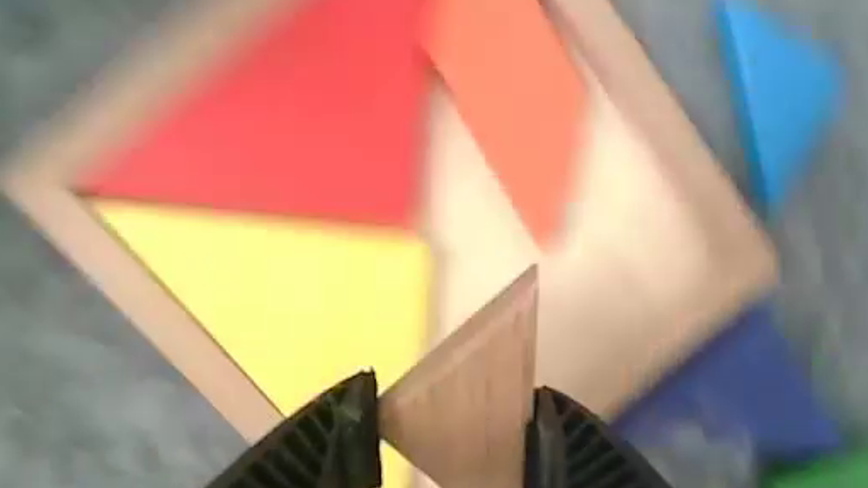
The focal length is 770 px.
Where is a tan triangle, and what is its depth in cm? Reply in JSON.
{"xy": [475, 385], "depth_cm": 12.2}
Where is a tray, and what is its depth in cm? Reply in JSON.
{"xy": [43, 189], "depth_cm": 15.9}
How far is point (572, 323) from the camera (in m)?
0.18
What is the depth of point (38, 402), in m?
0.17
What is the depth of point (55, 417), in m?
0.17
